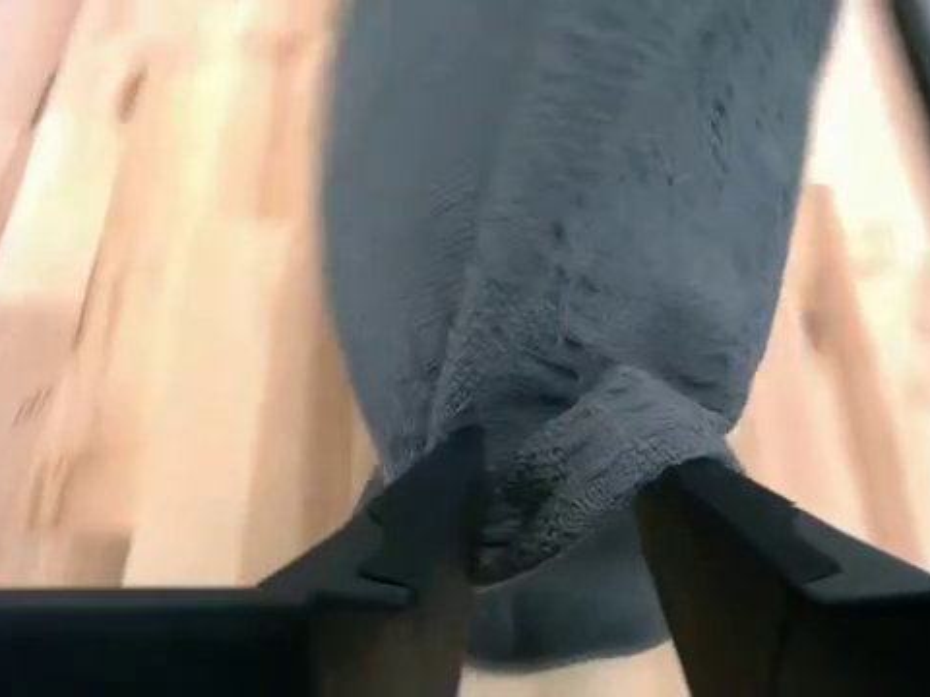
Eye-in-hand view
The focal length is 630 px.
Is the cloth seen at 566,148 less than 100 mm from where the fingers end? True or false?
true
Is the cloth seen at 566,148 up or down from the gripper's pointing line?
up
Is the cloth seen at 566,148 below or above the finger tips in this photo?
above
